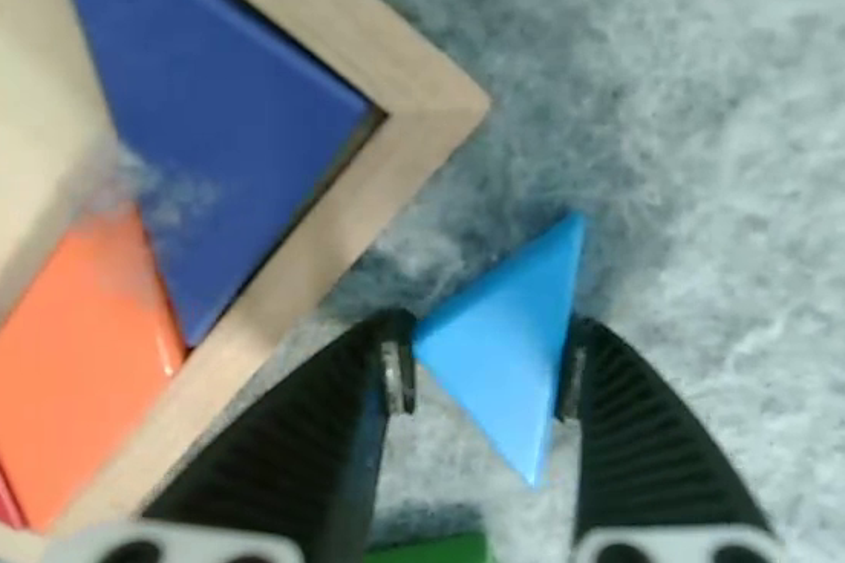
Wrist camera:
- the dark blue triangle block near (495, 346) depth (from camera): 11.0cm
